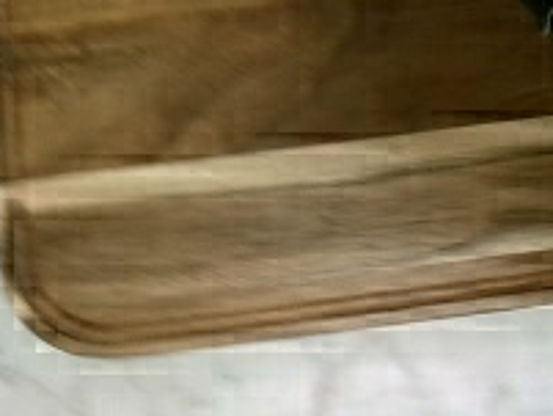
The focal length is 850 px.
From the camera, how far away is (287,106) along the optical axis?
0.42 m

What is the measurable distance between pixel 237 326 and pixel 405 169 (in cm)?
11.0

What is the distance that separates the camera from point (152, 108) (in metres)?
0.43

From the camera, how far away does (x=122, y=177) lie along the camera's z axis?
16.82 inches

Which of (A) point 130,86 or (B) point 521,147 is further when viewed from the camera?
(A) point 130,86

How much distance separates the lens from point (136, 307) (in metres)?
0.42

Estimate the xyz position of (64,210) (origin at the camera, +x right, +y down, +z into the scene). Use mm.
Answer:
(-100, 1, 431)

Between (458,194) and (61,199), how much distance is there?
19.1cm

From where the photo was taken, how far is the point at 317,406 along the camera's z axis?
1.374ft

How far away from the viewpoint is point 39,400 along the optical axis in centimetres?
44.1

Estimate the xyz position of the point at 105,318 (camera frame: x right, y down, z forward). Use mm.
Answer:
(-80, 52, 428)

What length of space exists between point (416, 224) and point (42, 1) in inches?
8.43

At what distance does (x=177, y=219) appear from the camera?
1.386 ft

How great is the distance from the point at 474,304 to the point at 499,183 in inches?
2.35

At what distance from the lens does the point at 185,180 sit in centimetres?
42.2

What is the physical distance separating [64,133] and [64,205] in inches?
1.37

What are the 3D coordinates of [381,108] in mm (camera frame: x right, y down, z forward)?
(50, -48, 409)

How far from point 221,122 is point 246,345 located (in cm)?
10.9

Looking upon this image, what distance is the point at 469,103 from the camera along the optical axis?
402 mm
